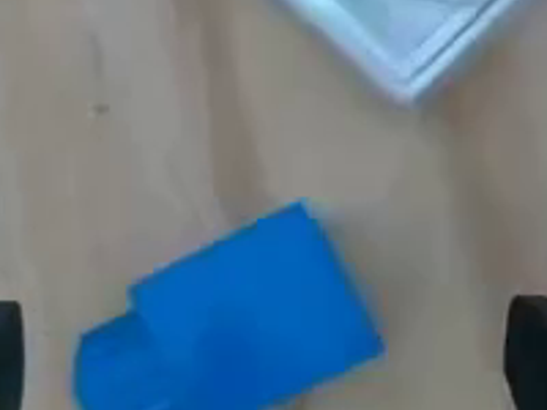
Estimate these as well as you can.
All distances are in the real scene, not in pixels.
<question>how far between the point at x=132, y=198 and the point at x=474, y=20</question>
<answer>0.084 m</answer>
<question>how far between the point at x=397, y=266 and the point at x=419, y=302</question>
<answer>0.009 m</answer>
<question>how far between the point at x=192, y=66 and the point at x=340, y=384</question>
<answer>0.079 m</answer>
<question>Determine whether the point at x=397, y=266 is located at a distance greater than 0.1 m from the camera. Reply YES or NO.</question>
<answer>YES</answer>
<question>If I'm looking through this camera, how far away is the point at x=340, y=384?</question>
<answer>0.193 m</answer>
